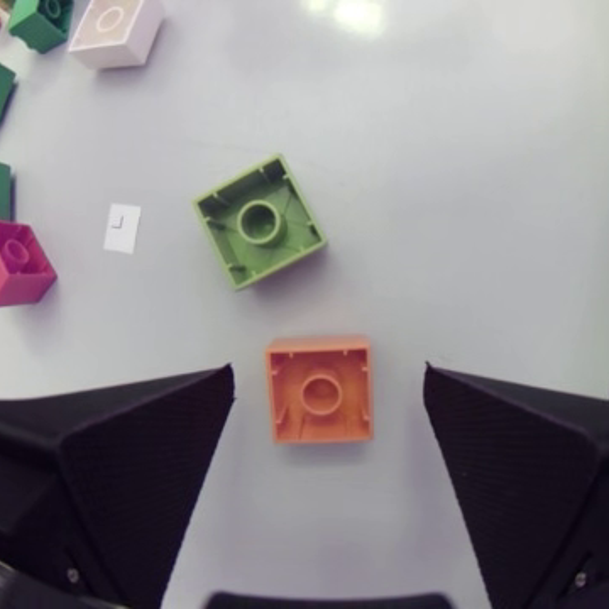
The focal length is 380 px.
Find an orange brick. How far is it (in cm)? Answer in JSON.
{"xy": [320, 388], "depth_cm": 11.5}
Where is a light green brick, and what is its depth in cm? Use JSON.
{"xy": [259, 220], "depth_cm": 11.9}
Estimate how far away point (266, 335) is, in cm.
13.4
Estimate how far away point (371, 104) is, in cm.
13.3
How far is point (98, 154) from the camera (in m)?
0.135
